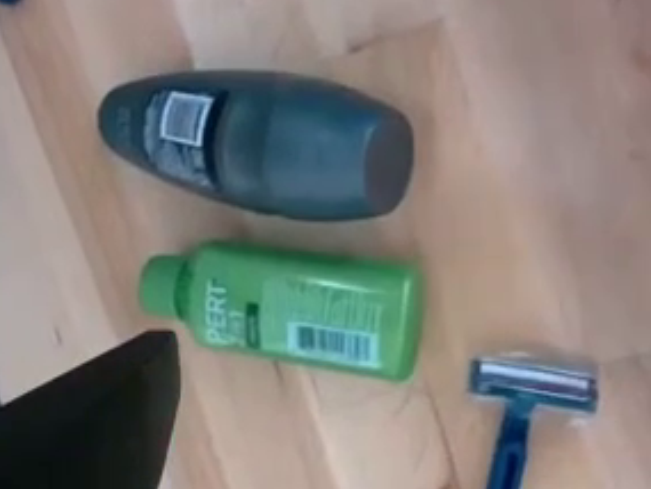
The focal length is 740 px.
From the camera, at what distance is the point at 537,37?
0.748 ft

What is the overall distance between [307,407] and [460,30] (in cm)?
14.2

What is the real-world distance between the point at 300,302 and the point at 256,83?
70 millimetres

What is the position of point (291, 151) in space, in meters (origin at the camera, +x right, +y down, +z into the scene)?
(-0.010, -0.027, 0.218)

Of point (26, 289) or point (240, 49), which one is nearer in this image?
point (240, 49)

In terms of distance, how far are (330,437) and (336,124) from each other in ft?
0.392

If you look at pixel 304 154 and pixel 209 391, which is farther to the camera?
pixel 209 391

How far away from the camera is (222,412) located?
0.287 m

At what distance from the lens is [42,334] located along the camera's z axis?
31.3 centimetres

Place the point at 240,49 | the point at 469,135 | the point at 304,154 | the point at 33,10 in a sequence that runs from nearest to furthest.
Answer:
the point at 304,154, the point at 469,135, the point at 240,49, the point at 33,10

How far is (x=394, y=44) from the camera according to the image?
244mm

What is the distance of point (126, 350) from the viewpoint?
100 millimetres

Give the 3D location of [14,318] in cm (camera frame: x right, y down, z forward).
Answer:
(-12.8, 3.1, 31.6)

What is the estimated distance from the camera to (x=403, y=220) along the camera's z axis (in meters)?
0.251

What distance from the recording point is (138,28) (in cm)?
27.8

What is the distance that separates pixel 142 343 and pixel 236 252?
5.99 inches

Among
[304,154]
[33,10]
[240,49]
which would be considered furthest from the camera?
[33,10]

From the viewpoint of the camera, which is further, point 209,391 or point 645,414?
point 209,391

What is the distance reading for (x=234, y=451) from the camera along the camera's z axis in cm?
28.8

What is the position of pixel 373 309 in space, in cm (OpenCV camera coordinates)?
(1.5, 2.0, 23.4)

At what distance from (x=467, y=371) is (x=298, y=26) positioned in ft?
0.428

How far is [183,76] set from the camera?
0.252m

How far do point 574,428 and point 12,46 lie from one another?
253 millimetres
